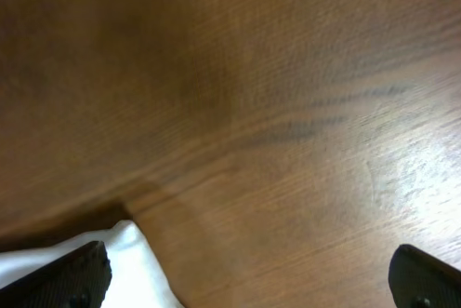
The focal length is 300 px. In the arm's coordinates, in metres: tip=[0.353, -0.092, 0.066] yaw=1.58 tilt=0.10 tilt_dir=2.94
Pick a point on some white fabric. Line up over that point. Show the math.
White fabric: at (138, 296)
Spot straight below the gripper: (247, 164)
Error right in the picture ≈ -0.070 m
Error up in the picture ≈ -0.091 m
Picture right, in the arm's axes = (cos(yaw), sin(yaw)) = (cos(1.58), sin(1.58)) = (-0.009, 1.000)
Picture up, in the arm's axes = (-sin(yaw), cos(yaw)) = (-1.000, -0.009)
Move = error right × picture right + error up × picture up = -0.070 × (-0.009, 1.000) + (-0.091) × (-1.000, -0.009) = (0.092, -0.069) m
Goal = tip + move = (0.353, -0.092) + (0.092, -0.069) = (0.445, -0.161) m
Distance to move = √(0.092² + (-0.069)²) = 0.115 m
Lined up before the move (within 0.02 m)? 0.115 ≥ 0.02, so no
